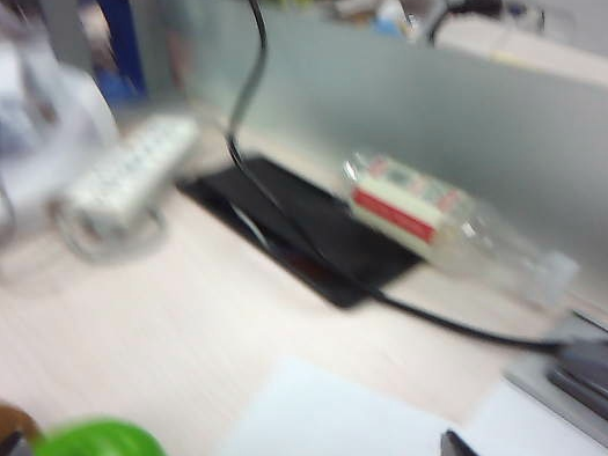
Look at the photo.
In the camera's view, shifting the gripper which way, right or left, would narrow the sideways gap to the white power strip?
left
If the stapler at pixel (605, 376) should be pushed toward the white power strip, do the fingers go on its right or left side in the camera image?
right
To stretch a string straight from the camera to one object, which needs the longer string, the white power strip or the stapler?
the white power strip
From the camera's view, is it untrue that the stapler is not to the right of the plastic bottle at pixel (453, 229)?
yes
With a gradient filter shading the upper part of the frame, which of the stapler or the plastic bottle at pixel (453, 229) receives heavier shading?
the plastic bottle
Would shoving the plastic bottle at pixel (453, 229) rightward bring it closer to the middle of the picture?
no
